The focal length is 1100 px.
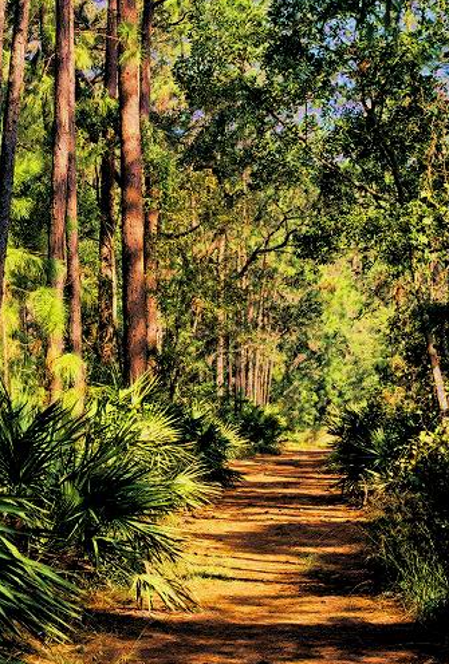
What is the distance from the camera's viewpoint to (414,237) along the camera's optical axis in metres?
12.5

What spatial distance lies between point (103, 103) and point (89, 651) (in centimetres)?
1916

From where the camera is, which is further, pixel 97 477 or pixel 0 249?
pixel 0 249

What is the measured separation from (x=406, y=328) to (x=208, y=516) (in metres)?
5.79

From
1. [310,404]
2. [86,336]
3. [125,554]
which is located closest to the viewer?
[125,554]

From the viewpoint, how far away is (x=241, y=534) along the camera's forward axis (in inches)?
602

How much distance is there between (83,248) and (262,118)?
20044mm

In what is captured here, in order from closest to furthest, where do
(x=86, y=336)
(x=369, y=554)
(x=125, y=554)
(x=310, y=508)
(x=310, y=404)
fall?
(x=125, y=554)
(x=369, y=554)
(x=310, y=508)
(x=86, y=336)
(x=310, y=404)

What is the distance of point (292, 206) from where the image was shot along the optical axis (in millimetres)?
51893

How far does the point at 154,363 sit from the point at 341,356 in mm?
44802

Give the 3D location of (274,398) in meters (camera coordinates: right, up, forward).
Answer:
(3.09, -4.13, 68.53)

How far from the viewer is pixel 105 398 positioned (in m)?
14.5

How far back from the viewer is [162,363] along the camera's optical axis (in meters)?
25.4

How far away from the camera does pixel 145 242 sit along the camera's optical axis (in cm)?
2610

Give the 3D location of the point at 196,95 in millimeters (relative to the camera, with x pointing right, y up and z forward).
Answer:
(-694, 5829, 27167)

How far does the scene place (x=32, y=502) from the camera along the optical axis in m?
8.60

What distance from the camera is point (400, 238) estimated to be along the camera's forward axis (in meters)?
14.2

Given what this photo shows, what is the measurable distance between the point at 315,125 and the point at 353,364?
49.5 m

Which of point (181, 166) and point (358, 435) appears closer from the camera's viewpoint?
point (358, 435)

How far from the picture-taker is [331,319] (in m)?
67.5

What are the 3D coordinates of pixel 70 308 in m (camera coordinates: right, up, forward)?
(-2.73, 0.41, 19.41)

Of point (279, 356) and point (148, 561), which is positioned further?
point (279, 356)

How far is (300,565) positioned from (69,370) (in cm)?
580
